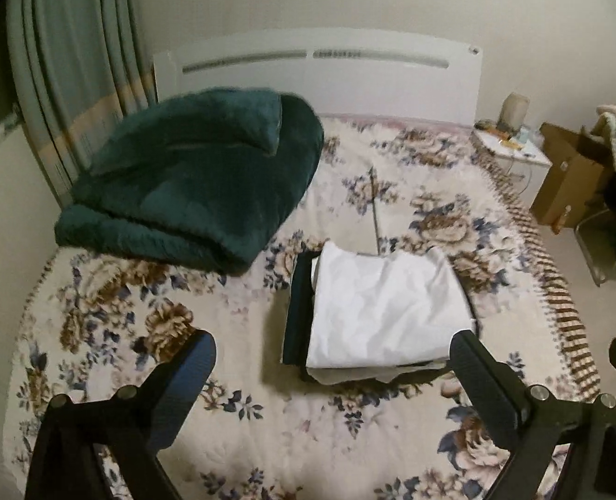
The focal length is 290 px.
1. depth from camera for the surface at x=438, y=193
88.7cm
2. Is the surface at x=251, y=292 in excess of 40cm from the lens?
yes
3. Tell me the distance from the viewpoint to the surface at x=89, y=242.
72.5cm
4. What's the z-distance of the surface at x=539, y=282 from the camera?
59.7cm
5. Is the camera closer to the surface at x=130, y=247 than to the surface at x=153, y=101?
yes
6. what depth is the surface at x=469, y=435 at
39.4cm
7. Length of the straight line joining the surface at x=539, y=282 and the surface at x=89, y=242?
133.7cm
